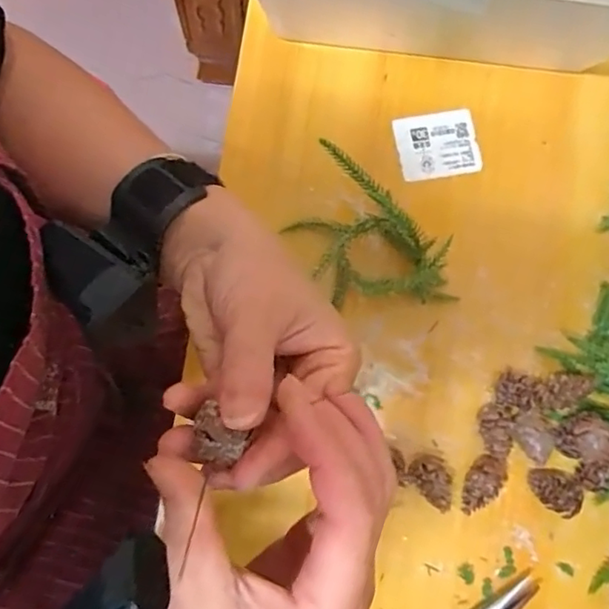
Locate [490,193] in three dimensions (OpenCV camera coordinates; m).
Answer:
(0.135, -0.080, 0.421)

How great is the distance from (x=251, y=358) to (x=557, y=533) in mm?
286

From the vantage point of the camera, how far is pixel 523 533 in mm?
381

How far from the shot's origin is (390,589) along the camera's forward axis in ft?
1.230

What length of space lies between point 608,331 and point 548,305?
0.138 feet

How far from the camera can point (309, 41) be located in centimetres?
43.8

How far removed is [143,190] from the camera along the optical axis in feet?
0.901

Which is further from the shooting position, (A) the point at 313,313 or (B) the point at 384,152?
(B) the point at 384,152

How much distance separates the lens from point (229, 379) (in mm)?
203

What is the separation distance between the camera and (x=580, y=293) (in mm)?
409

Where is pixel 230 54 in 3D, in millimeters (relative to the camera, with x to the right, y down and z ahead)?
(-110, -374, 873)

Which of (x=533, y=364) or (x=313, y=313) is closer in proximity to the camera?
(x=313, y=313)

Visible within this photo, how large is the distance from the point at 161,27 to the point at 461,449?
0.965m

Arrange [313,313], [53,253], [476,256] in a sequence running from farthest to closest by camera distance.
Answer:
[476,256] > [53,253] > [313,313]

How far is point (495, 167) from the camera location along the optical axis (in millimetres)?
425

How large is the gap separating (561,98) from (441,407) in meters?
0.250

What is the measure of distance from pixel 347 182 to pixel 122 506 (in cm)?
29.1

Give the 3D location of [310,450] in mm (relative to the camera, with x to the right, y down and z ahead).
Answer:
(2, 45, 180)

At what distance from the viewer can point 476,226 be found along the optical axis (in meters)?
0.415

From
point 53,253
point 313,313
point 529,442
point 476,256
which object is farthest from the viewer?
point 476,256

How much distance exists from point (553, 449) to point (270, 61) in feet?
1.087

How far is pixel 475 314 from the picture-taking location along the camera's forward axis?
0.404 m

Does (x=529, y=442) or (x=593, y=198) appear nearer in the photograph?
(x=529, y=442)
